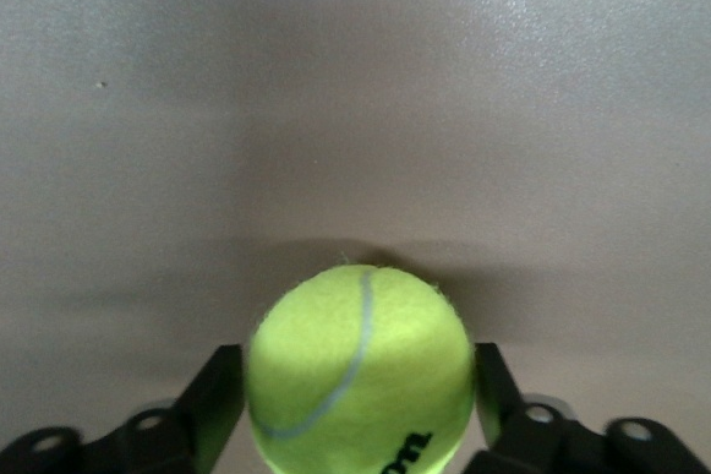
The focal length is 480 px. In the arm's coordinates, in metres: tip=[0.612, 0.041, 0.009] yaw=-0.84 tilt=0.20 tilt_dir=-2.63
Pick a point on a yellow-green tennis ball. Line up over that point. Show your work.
Yellow-green tennis ball: pixel (360, 376)
Spot straight below the gripper: (361, 337)
Error right in the image ≈ 0.005 m
Error up in the image ≈ 0.025 m (measured parallel to the ground, though from here the point appears below the landing spot)
Image right, in the arm's axes = (cos(yaw), sin(yaw)) = (cos(-0.84), sin(-0.84)) = (0.667, -0.745)
Image up, in the arm's axes = (-sin(yaw), cos(yaw)) = (0.745, 0.667)
Move = error right · image right + error up · image up = 0.005 · (0.667, -0.745) + 0.025 · (0.745, 0.667) = (0.022, 0.013) m
Goal = tip + move = (0.612, 0.041) + (0.022, 0.013) = (0.634, 0.054) m
Distance to move = √(0.022² + 0.013²) = 0.026 m
Lined up before the move (within 0.02 m)? 0.026 ≥ 0.02, so no
